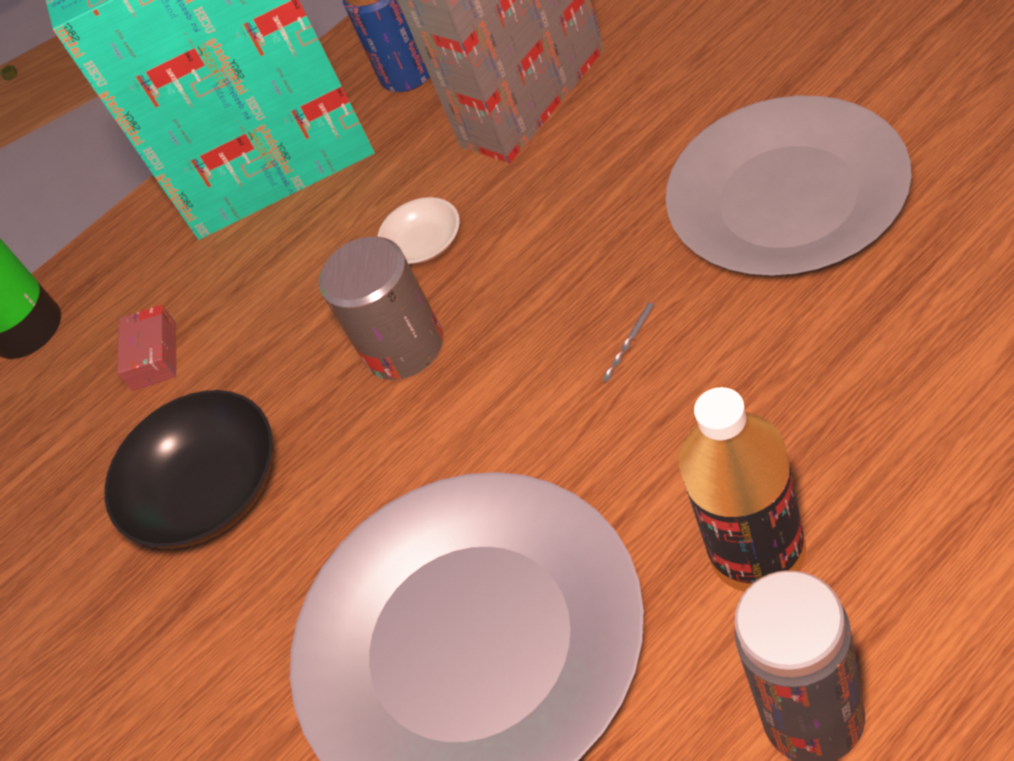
From the lens, the plate at (469, 627) is about 980 millimetres away.
The additional distance from the camera to the bowl at (422, 228), beyond the jar at (800, 665), is 498 millimetres.
The distance of the plate at (469, 627) from the box at (146, 347) is about 433 millimetres.
The depth of the spot at pixel (310, 594) is 1016 millimetres.
The camera sees the box at (146, 347) at a depth of 1209 millimetres.
The camera sees the spot at pixel (204, 302) at a depth of 1266 millimetres.
The depth at the spot at pixel (760, 572) is 911 millimetres.
